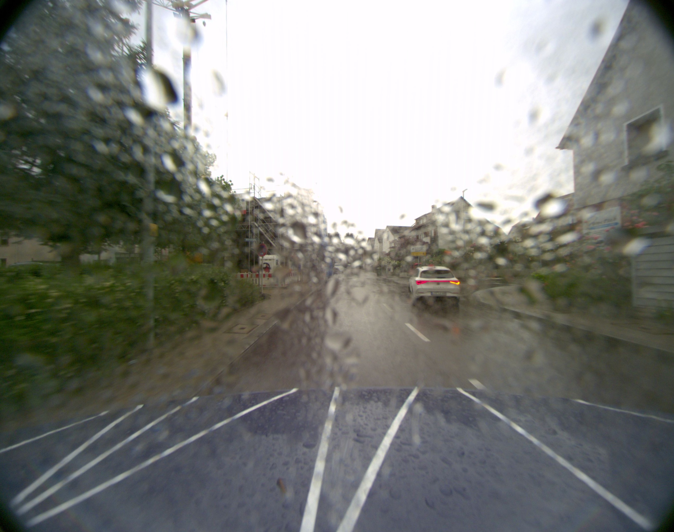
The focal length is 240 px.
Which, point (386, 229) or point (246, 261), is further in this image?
point (386, 229)

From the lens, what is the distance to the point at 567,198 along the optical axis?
102ft

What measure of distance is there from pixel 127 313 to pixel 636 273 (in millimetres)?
10402

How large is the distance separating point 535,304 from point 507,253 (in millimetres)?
17208

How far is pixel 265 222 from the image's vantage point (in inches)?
716

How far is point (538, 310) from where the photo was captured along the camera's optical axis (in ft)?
24.9

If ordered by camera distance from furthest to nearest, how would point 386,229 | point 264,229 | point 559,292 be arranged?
1. point 386,229
2. point 264,229
3. point 559,292

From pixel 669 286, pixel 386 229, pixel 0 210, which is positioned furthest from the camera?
pixel 386 229

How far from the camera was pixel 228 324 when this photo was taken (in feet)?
21.5

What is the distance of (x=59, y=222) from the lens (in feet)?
15.0

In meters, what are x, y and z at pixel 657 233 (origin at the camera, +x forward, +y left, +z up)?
(5.12, -6.90, 0.75)

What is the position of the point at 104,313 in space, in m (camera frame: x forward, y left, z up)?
(3.25, 3.21, -0.62)

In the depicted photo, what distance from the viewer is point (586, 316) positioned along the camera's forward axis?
6521 millimetres

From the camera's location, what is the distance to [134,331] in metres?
3.76

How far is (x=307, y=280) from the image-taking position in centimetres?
2131

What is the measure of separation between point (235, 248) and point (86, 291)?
14934 millimetres

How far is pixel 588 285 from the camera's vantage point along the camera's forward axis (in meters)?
6.68

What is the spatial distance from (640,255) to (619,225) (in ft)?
14.6

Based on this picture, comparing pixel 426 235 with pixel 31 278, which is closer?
pixel 31 278

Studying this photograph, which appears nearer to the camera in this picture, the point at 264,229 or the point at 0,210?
the point at 0,210

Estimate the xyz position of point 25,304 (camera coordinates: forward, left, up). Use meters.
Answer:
(2.57, 3.40, -0.39)

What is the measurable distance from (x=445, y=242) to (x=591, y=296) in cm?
2939

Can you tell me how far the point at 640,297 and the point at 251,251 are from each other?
1895 centimetres
